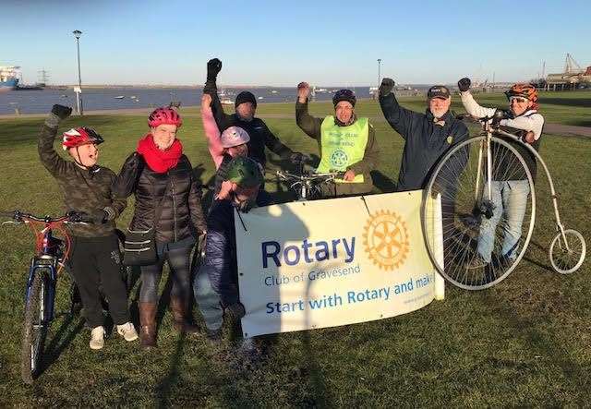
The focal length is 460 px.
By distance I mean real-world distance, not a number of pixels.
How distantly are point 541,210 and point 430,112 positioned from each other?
5256 mm

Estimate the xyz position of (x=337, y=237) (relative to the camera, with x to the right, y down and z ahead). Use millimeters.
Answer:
(423, 334, 4672)

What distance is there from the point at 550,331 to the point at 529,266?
1.94m

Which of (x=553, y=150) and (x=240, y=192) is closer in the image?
(x=240, y=192)

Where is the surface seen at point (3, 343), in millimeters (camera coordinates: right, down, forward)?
(-2975, 1419, 4727)

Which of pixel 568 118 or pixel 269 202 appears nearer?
pixel 269 202

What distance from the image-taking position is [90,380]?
4090 millimetres

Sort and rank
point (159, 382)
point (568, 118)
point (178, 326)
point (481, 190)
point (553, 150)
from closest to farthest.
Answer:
point (159, 382) → point (178, 326) → point (481, 190) → point (553, 150) → point (568, 118)

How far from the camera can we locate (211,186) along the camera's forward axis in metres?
12.1

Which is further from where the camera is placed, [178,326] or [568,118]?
[568,118]

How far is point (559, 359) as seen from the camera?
4.29m

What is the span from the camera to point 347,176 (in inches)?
206

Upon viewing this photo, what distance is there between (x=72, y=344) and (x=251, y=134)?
3.27m

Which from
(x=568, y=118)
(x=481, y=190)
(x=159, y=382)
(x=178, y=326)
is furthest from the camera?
(x=568, y=118)

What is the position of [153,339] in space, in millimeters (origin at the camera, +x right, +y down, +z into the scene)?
(-1407, 1338, 4609)

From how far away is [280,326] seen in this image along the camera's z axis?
15.1 feet

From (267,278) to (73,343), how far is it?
2.10 metres

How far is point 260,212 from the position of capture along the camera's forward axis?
440 cm

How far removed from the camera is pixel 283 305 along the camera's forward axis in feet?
15.1

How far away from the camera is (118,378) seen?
4.11 m

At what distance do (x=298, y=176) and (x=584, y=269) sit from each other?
431cm

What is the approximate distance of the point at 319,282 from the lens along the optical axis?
15.3ft

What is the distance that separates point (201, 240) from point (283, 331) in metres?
1.29
